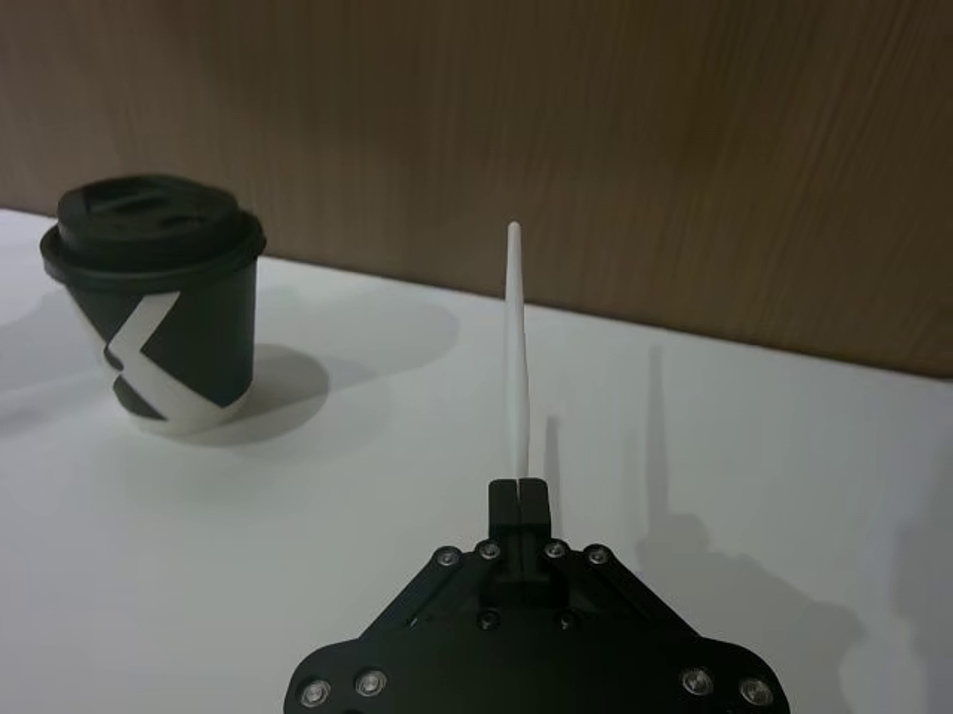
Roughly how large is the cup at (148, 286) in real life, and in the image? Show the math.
Actual span ~ 12.0 cm
Edges: (136, 421), (158, 175)
Apparent span = sqrt((158 - 136)**2 + (421 - 175)**2) = 247 px
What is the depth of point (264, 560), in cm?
23.9
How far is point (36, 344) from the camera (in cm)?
34.3
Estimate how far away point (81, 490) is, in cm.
25.8
